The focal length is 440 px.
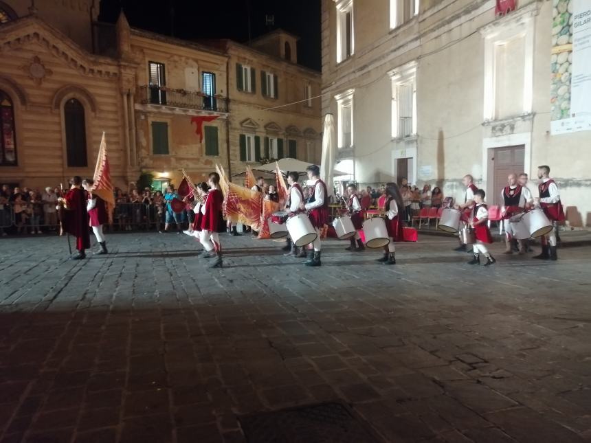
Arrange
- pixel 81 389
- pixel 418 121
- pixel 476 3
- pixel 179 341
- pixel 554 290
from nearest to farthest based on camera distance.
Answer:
pixel 81 389
pixel 179 341
pixel 554 290
pixel 476 3
pixel 418 121

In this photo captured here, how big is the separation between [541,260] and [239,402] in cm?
779

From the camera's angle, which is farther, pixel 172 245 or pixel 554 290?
pixel 172 245

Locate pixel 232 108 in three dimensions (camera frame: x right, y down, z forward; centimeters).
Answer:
(-434, -777, 3064)

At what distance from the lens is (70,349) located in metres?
4.30

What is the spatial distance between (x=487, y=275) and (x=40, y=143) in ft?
72.1

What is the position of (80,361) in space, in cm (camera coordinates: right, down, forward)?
(-194, 126, 400)

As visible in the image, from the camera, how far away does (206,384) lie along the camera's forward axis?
3.51 meters

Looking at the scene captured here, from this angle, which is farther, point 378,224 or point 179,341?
point 378,224

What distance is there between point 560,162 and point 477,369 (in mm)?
11588

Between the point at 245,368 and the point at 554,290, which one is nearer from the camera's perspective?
the point at 245,368

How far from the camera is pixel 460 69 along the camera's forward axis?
16547mm

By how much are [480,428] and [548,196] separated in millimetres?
7224

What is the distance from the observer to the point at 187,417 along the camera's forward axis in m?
3.01

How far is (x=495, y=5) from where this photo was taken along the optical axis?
14867mm

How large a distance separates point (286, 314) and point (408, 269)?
12.0 ft

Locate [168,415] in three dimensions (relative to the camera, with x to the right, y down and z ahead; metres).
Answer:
(-0.87, 1.33, 3.04)

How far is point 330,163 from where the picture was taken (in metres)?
12.7

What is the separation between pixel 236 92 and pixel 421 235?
20.8 metres

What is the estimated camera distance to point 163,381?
3.56 m

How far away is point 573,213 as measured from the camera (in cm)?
1265

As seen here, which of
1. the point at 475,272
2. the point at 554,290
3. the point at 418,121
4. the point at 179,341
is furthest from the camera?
the point at 418,121

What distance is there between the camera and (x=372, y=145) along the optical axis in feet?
72.5
